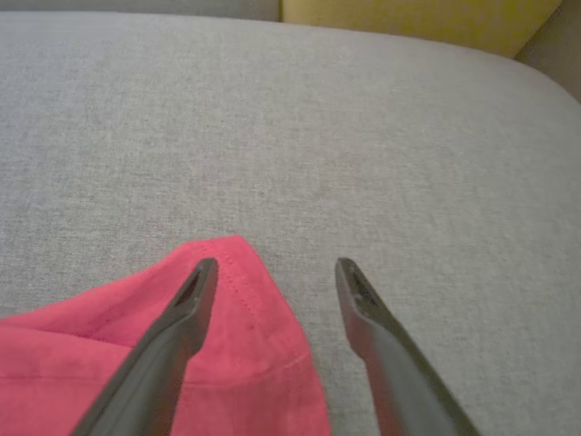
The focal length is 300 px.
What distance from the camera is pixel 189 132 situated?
0.169 m

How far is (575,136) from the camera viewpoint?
25.1 centimetres

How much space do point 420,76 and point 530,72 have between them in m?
0.140

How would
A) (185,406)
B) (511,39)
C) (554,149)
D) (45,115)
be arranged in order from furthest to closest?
(511,39) > (554,149) > (45,115) > (185,406)

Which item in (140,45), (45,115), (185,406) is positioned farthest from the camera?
(140,45)

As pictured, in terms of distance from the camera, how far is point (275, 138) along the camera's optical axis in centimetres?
17.9

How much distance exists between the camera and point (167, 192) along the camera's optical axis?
149 mm

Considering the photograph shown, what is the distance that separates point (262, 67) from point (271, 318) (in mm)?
170

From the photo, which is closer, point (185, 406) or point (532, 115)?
point (185, 406)

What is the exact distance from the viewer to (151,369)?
6.2 centimetres

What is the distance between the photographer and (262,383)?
0.111m

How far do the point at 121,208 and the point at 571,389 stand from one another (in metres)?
0.243

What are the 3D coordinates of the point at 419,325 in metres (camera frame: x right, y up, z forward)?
(0.062, -0.052, 0.144)

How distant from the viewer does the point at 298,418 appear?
0.109m

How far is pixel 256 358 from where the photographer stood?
11.5 cm

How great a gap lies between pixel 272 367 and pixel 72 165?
0.453 feet

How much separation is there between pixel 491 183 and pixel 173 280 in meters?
0.199

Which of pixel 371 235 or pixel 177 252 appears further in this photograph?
pixel 371 235

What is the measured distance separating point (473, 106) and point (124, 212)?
0.821 feet

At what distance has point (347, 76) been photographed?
22.3cm

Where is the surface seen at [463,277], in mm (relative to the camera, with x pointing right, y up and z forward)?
(92, -32, 161)

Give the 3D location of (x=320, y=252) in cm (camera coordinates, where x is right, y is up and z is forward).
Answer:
(1.5, -1.7, 15.0)

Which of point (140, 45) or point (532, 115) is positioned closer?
point (140, 45)
